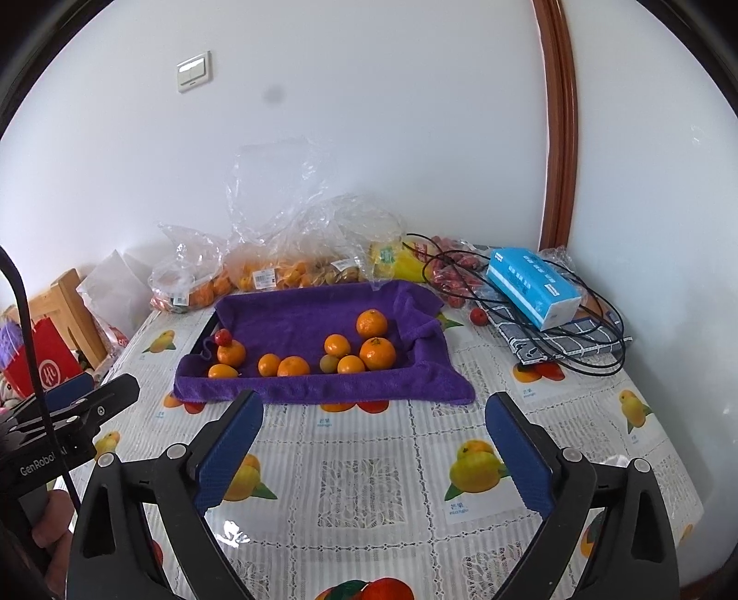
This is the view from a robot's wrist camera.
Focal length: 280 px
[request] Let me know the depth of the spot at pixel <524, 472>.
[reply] That's 6.9 cm.
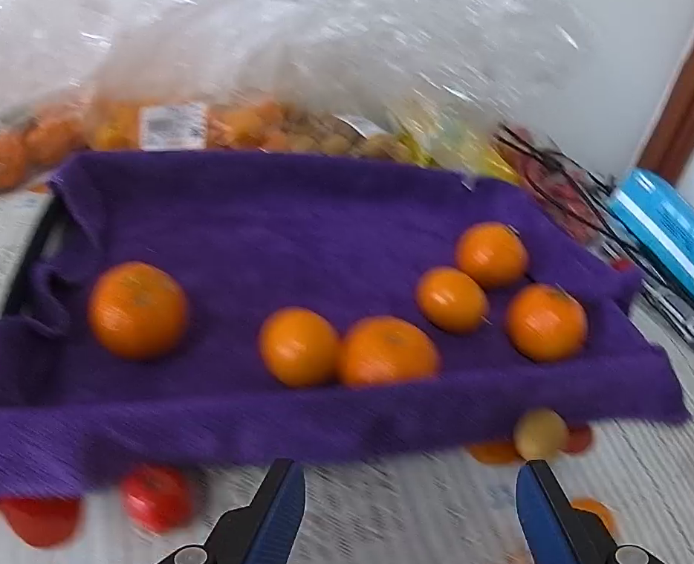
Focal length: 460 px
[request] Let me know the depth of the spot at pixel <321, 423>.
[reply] That's 15.0 cm.
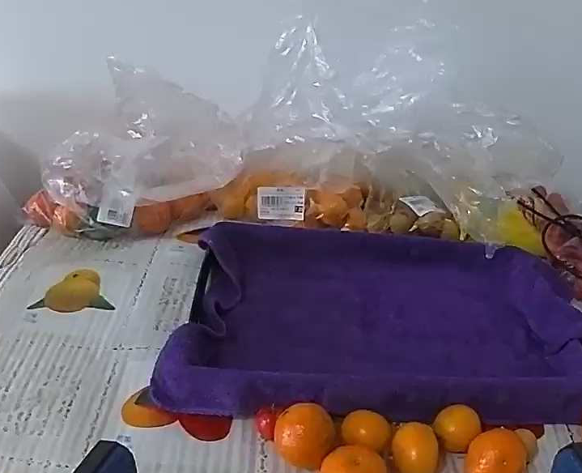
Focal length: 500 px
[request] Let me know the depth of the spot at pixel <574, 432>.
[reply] That's 33.0 cm.
